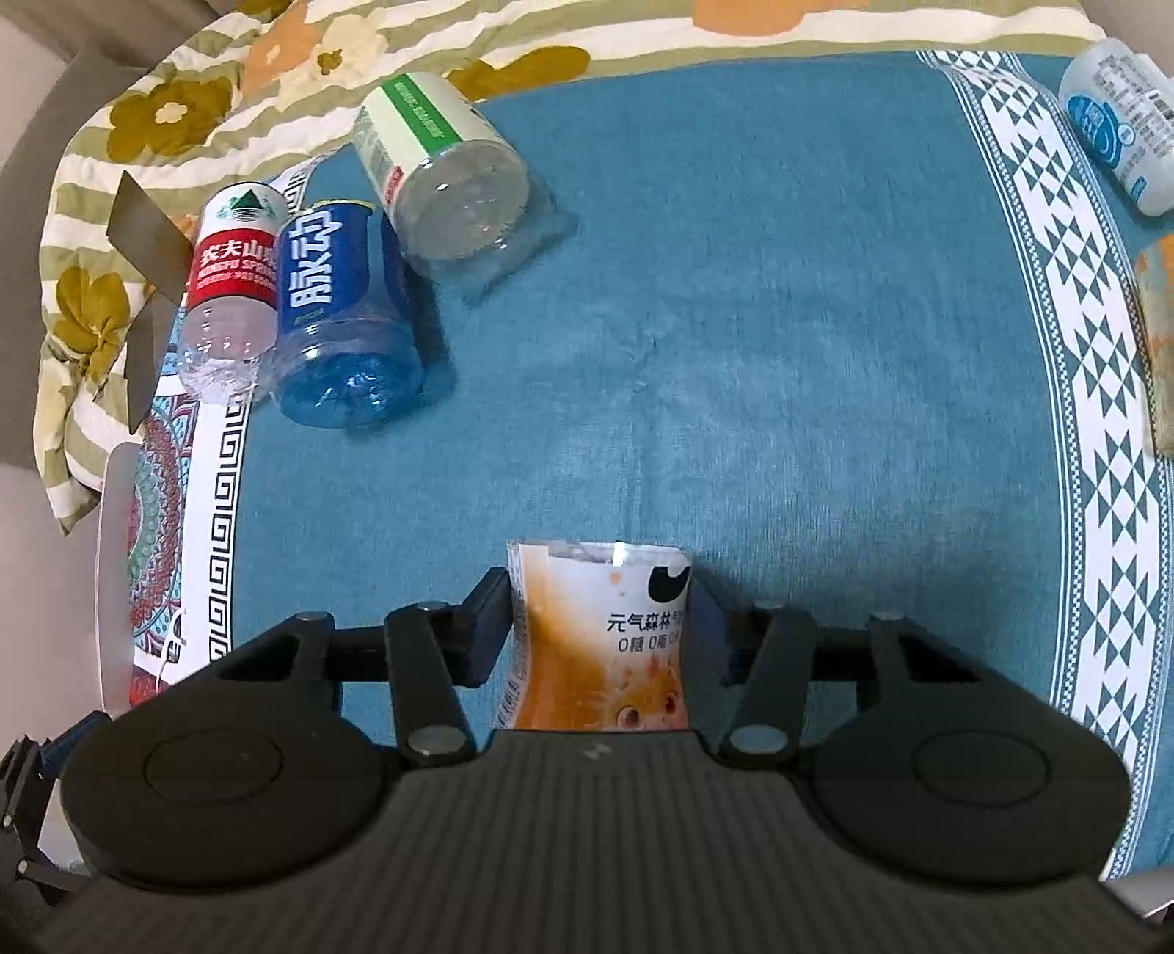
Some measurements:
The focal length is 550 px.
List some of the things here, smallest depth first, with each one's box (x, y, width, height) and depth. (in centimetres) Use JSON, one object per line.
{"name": "orange patterned object", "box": [499, 543, 191, 189], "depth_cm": 11.7}
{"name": "blue plastic bottle", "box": [264, 200, 159, 228], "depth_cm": 18.7}
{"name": "red label water bottle", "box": [178, 182, 111, 222], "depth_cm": 22.7}

